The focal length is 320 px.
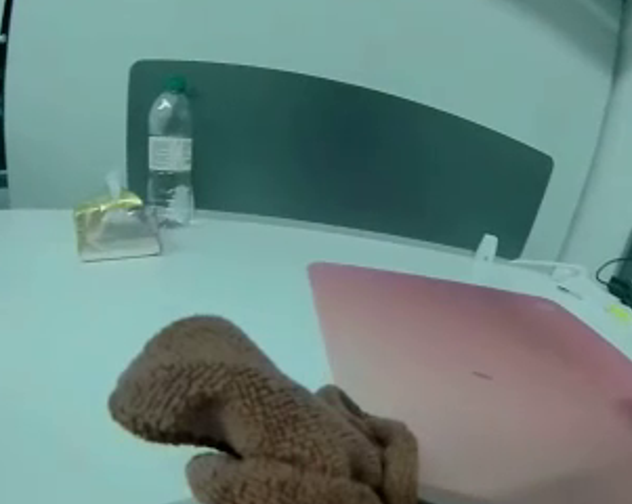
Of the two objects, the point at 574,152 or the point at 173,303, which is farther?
the point at 574,152

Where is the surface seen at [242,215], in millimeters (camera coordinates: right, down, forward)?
(-128, -66, 563)

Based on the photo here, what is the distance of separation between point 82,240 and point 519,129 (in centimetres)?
105.8

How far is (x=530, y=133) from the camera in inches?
33.61

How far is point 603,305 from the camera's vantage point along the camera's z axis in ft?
1.80

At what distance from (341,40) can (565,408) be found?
84.6 cm

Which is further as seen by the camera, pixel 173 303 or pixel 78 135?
pixel 78 135

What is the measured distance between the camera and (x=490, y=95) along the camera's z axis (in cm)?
81.1

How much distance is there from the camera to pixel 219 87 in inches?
19.26

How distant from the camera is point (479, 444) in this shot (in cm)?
15.6

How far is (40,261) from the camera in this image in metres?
0.31

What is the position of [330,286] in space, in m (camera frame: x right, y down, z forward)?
(0.016, 0.038, 0.352)

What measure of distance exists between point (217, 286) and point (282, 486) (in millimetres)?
270

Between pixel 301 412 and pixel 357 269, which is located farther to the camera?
pixel 357 269

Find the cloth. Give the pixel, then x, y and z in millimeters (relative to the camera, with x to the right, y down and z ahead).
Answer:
(276, 465), at (-10, 49, 62)

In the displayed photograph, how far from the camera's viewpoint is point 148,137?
489mm

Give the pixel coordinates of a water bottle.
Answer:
(166, 152)

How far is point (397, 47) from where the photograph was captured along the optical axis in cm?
75.5

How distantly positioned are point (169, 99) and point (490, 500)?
552mm
